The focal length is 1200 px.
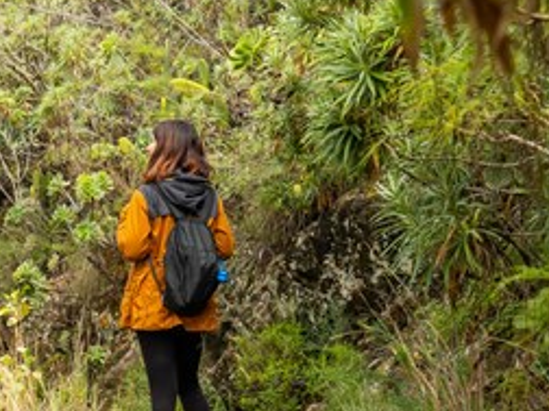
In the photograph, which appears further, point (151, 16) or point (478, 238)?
point (151, 16)

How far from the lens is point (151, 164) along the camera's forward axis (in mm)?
6459

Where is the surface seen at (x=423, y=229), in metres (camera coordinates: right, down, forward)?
(0.70, 0.11, 5.68)

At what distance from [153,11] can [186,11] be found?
0.38m

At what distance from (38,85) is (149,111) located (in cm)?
233

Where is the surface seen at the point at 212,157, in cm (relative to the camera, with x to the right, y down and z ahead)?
(-54, -41, 1031)

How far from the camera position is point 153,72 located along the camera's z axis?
12.2 meters

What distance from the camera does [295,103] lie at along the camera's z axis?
7889mm

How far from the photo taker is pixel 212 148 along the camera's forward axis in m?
10.6

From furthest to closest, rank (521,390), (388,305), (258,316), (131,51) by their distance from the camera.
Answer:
1. (131,51)
2. (258,316)
3. (388,305)
4. (521,390)

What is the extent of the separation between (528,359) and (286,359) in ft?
11.7

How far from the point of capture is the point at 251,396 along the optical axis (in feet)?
29.7

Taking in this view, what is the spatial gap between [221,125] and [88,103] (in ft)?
6.71

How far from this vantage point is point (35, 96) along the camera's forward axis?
43.4ft

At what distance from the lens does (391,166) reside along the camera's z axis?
6.13 metres

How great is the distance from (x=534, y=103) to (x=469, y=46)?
0.46 m

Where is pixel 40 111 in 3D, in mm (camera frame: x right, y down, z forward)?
(-2354, -942, 11971)

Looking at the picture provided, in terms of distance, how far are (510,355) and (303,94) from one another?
2627mm

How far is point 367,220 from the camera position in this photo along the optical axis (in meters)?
8.68

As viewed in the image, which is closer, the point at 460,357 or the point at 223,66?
the point at 460,357

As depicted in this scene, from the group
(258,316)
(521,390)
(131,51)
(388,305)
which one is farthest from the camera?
(131,51)

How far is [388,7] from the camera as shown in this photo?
592 centimetres
